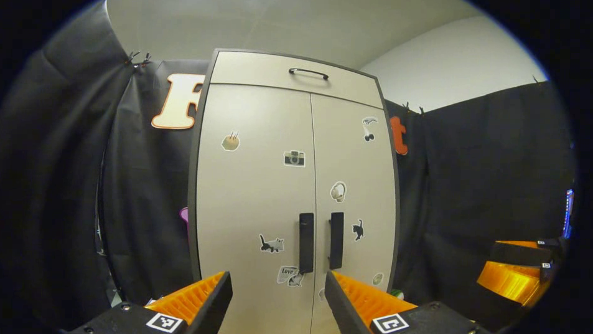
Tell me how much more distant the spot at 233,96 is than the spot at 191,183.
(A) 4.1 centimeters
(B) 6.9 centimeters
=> (B) 6.9 centimeters
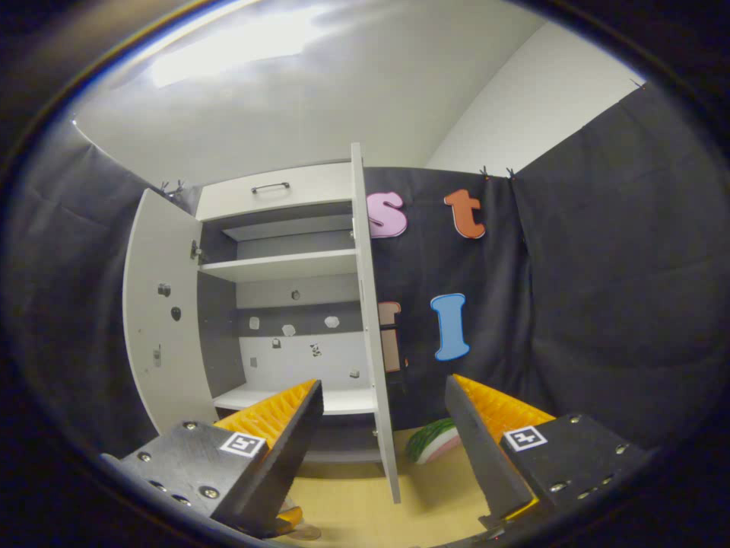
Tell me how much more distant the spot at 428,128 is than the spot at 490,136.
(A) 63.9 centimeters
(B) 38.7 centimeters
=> (A) 63.9 centimeters
